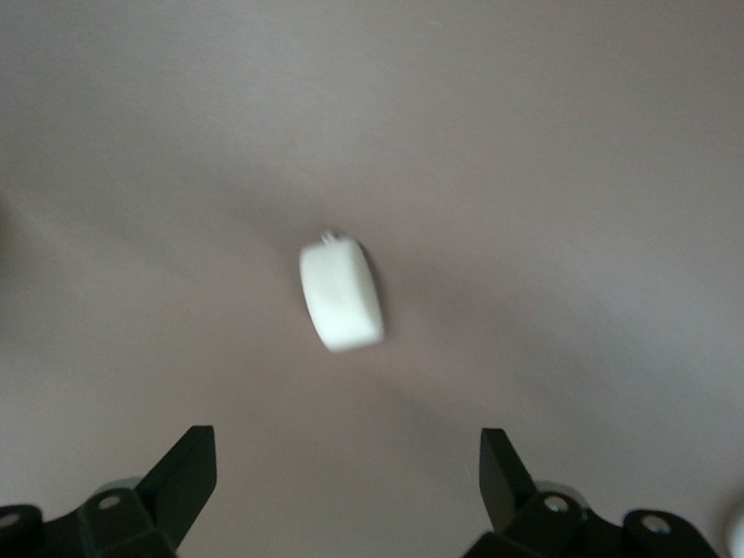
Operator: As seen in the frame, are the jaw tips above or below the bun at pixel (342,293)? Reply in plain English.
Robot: The jaw tips appear below the bun at pixel (342,293) in the frame.
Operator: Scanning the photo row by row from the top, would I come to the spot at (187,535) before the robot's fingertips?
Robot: No.
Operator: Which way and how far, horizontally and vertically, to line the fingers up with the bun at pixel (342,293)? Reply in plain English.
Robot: Move the gripper 0.9 centimetres left and 4.9 centimetres up.
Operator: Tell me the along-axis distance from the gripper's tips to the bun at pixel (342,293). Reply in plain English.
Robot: Approx. 9.4 centimetres.
